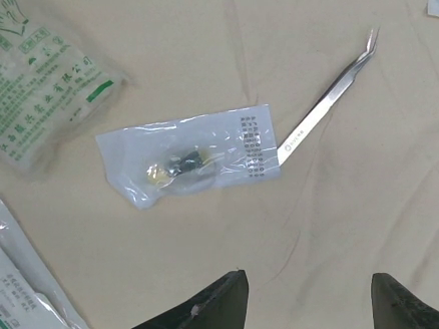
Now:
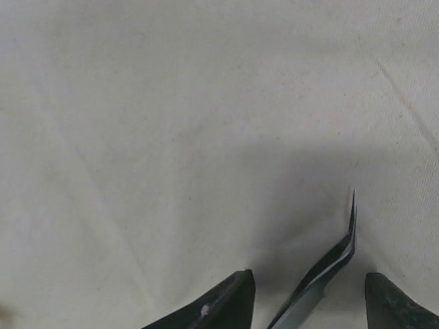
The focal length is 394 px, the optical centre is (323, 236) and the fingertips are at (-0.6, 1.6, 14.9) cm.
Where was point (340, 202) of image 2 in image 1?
[361, 33]
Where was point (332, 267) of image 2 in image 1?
[361, 62]
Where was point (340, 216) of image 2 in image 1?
[360, 41]
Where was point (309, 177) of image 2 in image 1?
[351, 15]
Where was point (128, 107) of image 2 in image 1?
out of view
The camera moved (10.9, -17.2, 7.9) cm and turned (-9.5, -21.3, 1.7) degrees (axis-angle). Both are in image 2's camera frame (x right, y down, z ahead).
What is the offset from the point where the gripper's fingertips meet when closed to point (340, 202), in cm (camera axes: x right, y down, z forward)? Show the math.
Same point in image 1: (361, 33)
Lens distortion: small
Without the rotation = (361, 33) rotated by (9.5, 21.3, -1.7) degrees = (528, -95)
Disparity in y = -95 − 202 = -297 px
Pixels from centre = -95 − 236 = -331 px
Depth = (focal length × move down − pixels from centre × move ahead) / disparity = (394 × (-17.2) − (-331) × 7.9) / (-297) = (-6776.8 − (-2614.9)) / (-297) = -4161.9 / (-297) = 14.0 cm
Right of the camera = (x − centre x) × depth / focal length = (340 − 323) × 14.0 / 394 = 0.6 cm
Down from the camera = (y − centre y) × depth / focal length = (202 − 236) × 14.0 / 394 = -1.2 cm
From the fingertips = (right, down, depth) − fingertips = (0.6, -1.2, 14.0) − (-0.6, 1.6, 14.9) = (1.2, -2.8, -0.9) cm
Would the fingertips close on that exact spot? no
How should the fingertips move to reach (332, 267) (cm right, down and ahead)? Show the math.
Same point in image 1: (361, 62)
Lens distortion: small
Without the rotation = (361, 62) rotated by (9.5, 21.3, -1.7) degrees = (528, -55)
Disparity in y = -55 − 267 = -322 px
Pixels from centre = -55 − 236 = -291 px
Depth = (focal length × move down − pixels from centre × move ahead) / disparity = (394 × (-17.2) − (-291) × 7.9) / (-322) = (-6776.8 − (-2298.9)) / (-322) = -4477.9 / (-322) = 13.9 cm
Right of the camera = (x − centre x) × depth / focal length = (332 − 323) × 13.9 / 394 = 0.3 cm
Down from the camera = (y − centre y) × depth / focal length = (267 − 236) × 13.9 / 394 = 1.1 cm
From the fingertips = (right, down, depth) − fingertips = (0.3, 1.1, 13.9) − (-0.6, 1.6, 14.9) = (0.9, -0.5, -1.0) cm
Would the fingertips close on that exact spot? maybe
